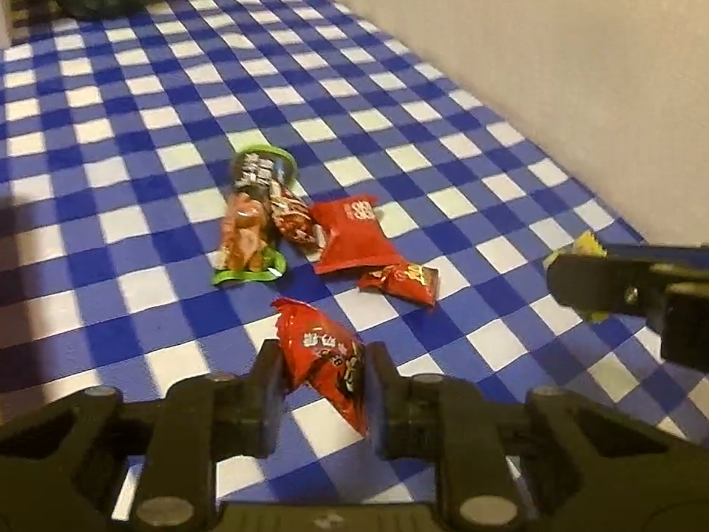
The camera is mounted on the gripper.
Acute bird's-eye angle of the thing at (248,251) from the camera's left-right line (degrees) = 88
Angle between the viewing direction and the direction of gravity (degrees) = 44
